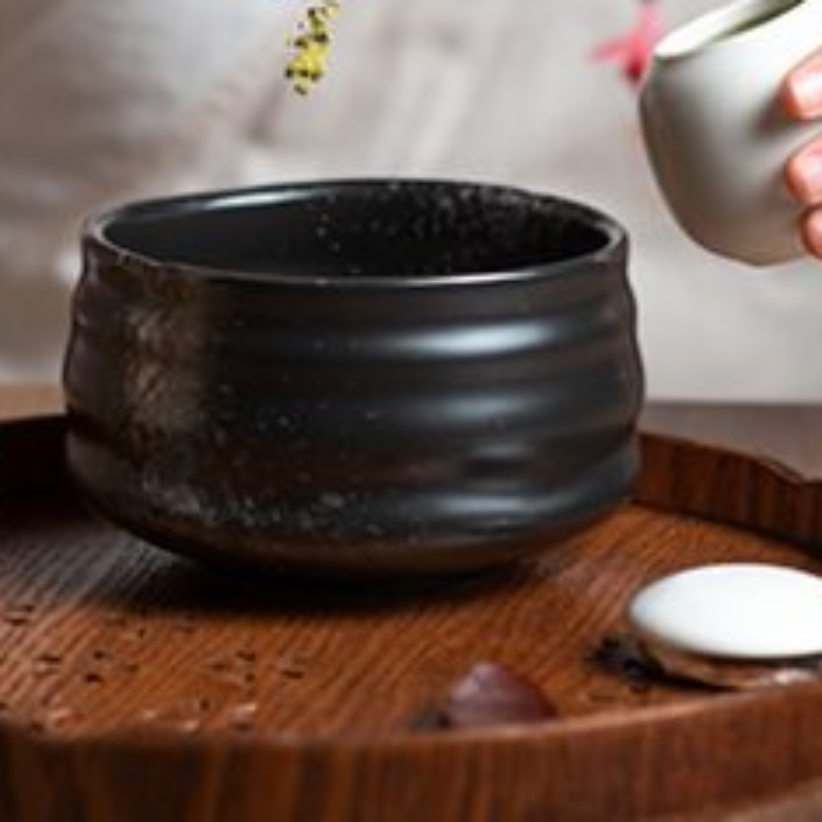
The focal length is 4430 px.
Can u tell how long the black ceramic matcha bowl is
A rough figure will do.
about 12 cm
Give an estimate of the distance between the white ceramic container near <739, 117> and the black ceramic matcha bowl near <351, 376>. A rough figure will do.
about 12 cm
